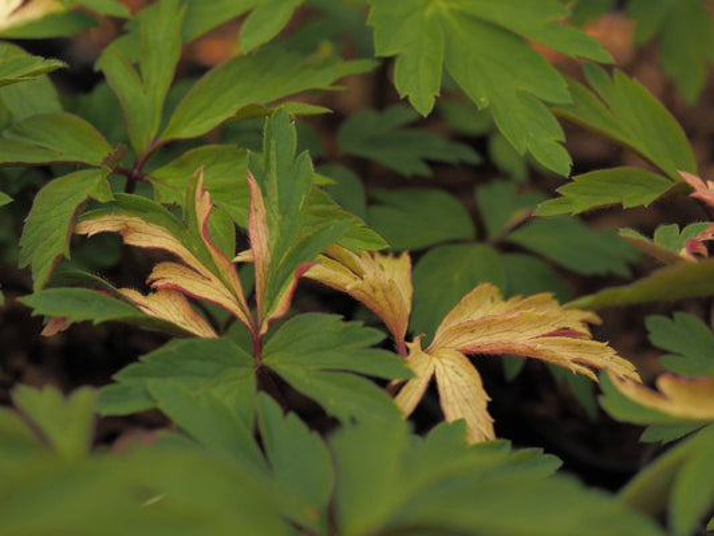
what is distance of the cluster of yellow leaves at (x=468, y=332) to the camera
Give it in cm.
17.4 centimetres or so.
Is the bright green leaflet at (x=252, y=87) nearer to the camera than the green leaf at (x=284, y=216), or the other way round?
The green leaf is closer to the camera.
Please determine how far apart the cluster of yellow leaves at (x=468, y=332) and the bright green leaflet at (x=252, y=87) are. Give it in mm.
Approximately 65 millimetres.
